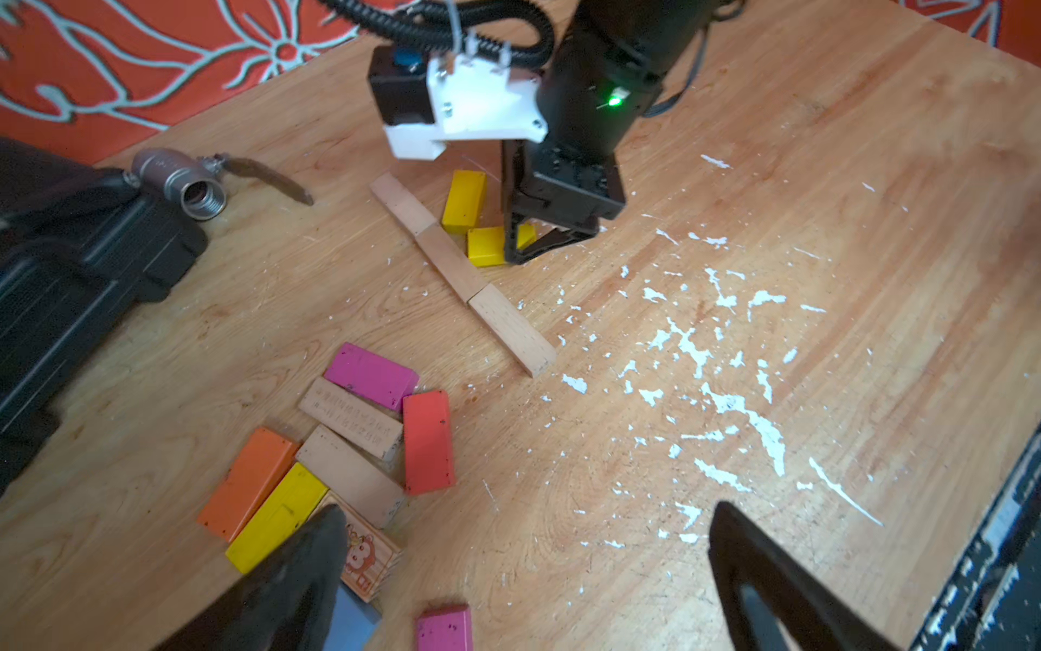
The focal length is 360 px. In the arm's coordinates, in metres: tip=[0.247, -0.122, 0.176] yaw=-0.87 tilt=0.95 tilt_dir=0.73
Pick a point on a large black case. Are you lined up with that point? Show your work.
Large black case: pixel (99, 247)
Where the gripper would land, going straight down: (535, 517)
Error right in the picture ≈ -0.306 m
Error up in the picture ≈ 0.157 m
Picture right, in the arm's axes = (cos(yaw), sin(yaw)) = (cos(-0.87), sin(-0.87)) = (0.645, -0.764)
Picture up, in the arm's axes = (-sin(yaw), cos(yaw)) = (0.764, 0.645)
Move = error right * picture right + error up * picture up = -0.306 * (0.645, -0.764) + 0.157 * (0.764, 0.645) = (-0.077, 0.335) m
New position = tip + move = (0.247, -0.122) + (-0.077, 0.335) = (0.170, 0.213) m
Distance to move = sqrt((-0.077)^2 + 0.335^2) = 0.344 m
Lined up (within 0.02 m)? 0.344 >= 0.02, so no
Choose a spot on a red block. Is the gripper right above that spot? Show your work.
Red block: pixel (428, 423)
Where the gripper would land, going straight down: (535, 517)
Error right in the picture ≈ -0.073 m
Error up in the picture ≈ 0.053 m
Picture right, in the arm's axes = (cos(yaw), sin(yaw)) = (cos(-0.87), sin(-0.87)) = (0.645, -0.764)
Picture up, in the arm's axes = (-sin(yaw), cos(yaw)) = (0.764, 0.645)
Move = error right * picture right + error up * picture up = -0.073 * (0.645, -0.764) + 0.053 * (0.764, 0.645) = (-0.007, 0.090) m
New position = tip + move = (0.247, -0.122) + (-0.007, 0.090) = (0.240, -0.032) m
Distance to move = sqrt((-0.007)^2 + 0.090^2) = 0.090 m
Lined up (within 0.02 m)? 0.090 >= 0.02, so no
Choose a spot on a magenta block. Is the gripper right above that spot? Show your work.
Magenta block: pixel (370, 376)
Where the gripper would land, going straight down: (535, 517)
Error right in the picture ≈ -0.119 m
Error up in the picture ≈ 0.085 m
Picture right, in the arm's axes = (cos(yaw), sin(yaw)) = (cos(-0.87), sin(-0.87)) = (0.645, -0.764)
Picture up, in the arm's axes = (-sin(yaw), cos(yaw)) = (0.764, 0.645)
Move = error right * picture right + error up * picture up = -0.119 * (0.645, -0.764) + 0.085 * (0.764, 0.645) = (-0.012, 0.146) m
New position = tip + move = (0.247, -0.122) + (-0.012, 0.146) = (0.235, 0.024) m
Distance to move = sqrt((-0.012)^2 + 0.146^2) = 0.146 m
Lined up (within 0.02 m)? 0.146 >= 0.02, so no
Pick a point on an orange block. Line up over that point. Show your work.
Orange block: pixel (265, 459)
Where the gripper would land, going straight down: (535, 517)
Error right in the picture ≈ -0.181 m
Error up in the picture ≈ 0.032 m
Picture right, in the arm's axes = (cos(yaw), sin(yaw)) = (cos(-0.87), sin(-0.87)) = (0.645, -0.764)
Picture up, in the arm's axes = (-sin(yaw), cos(yaw)) = (0.764, 0.645)
Move = error right * picture right + error up * picture up = -0.181 * (0.645, -0.764) + 0.032 * (0.764, 0.645) = (-0.092, 0.159) m
New position = tip + move = (0.247, -0.122) + (-0.092, 0.159) = (0.155, 0.037) m
Distance to move = sqrt((-0.092)^2 + 0.159^2) = 0.184 m
Lined up before the move (within 0.02 m)? 0.184 >= 0.02, so no
